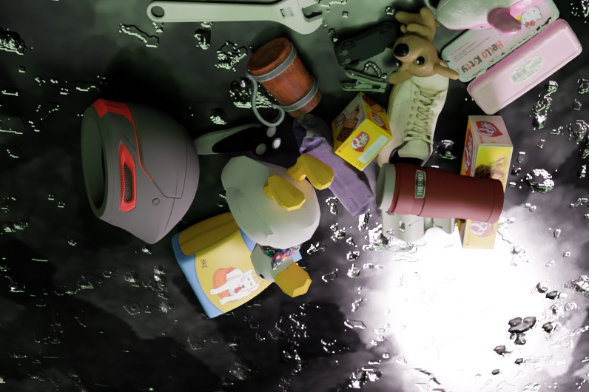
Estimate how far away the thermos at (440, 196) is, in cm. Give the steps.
Edge pixels: (377, 186), (503, 199)
Real size parallel to the image plane ~ 21.3 cm
Size in pixels = sqrt((503 - 377)**2 + (199 - 186)**2) = 127 px
Focal length ~ 680 px
Depth = focal length * real size / size in pixels = 680 * 21.3 / 127 = 114.0 cm
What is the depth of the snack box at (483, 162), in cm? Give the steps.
Edge pixels: (493, 115), (473, 249)
Real size parallel to the image plane ~ 24.6 cm
Size in pixels = sqrt((493 - 473)**2 + (249 - 115)**2) = 135 px
Depth = focal length * real size / size in pixels = 680 * 24.6 / 135 = 123.9 cm
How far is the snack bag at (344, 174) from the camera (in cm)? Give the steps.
Edge pixels: (296, 117), (367, 213)
Real size parallel to the image plane ~ 20.9 cm
Size in pixels = sqrt((367 - 296)**2 + (213 - 117)**2) = 119 px
Depth = focal length * real size / size in pixels = 680 * 20.9 / 119 = 119.4 cm
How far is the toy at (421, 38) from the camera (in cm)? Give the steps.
Edge pixels: (424, 7), (424, 77)
Real size parallel to the image plane ~ 11.2 cm
Size in pixels = 77 - 7 = 70 px
Depth = focal length * real size / size in pixels = 680 * 11.2 / 70 = 108.8 cm
